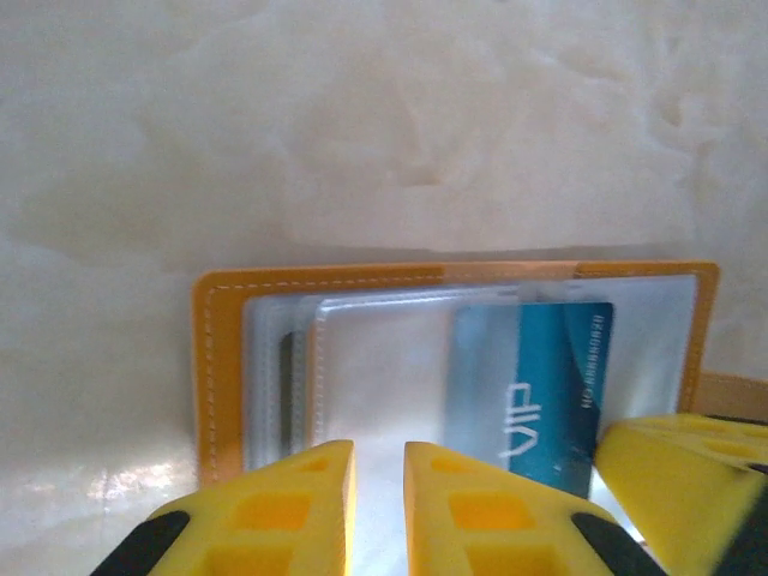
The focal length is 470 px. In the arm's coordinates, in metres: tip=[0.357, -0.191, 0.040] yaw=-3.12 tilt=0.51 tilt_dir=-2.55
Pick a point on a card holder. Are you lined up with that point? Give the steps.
Card holder: at (217, 361)
Where the gripper would land: (351, 430)
Offset right in the image ≈ -0.028 m
Offset up in the image ≈ 0.020 m
Image right, in the arm's axes = (cos(yaw), sin(yaw)) = (cos(-3.12), sin(-3.12)) = (-1.000, -0.022)
Image up, in the arm's axes = (-sin(yaw), cos(yaw)) = (0.022, -1.000)
Move = offset right × image right + offset up × image up = -0.028 × (-1.000, -0.022) + 0.020 × (0.022, -1.000) = (0.028, -0.019) m
New position = tip + move = (0.357, -0.191) + (0.028, -0.019) = (0.385, -0.210) m
Length of the move = √(0.028² + (-0.019)²) = 0.034 m
Lined up (within 0.02 m)? 0.034 ≥ 0.02, so no
